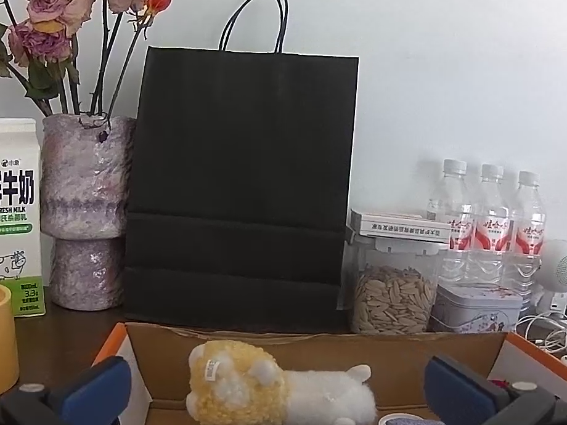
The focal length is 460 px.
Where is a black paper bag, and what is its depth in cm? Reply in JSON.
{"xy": [244, 141], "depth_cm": 50.7}
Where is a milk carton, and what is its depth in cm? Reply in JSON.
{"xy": [8, 153], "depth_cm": 44.3}
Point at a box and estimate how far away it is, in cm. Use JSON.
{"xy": [464, 308], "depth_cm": 51.9}
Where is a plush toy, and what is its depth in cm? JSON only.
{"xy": [238, 384], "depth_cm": 24.1}
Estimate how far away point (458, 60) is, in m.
0.595
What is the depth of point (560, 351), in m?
0.490
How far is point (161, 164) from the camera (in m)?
0.508
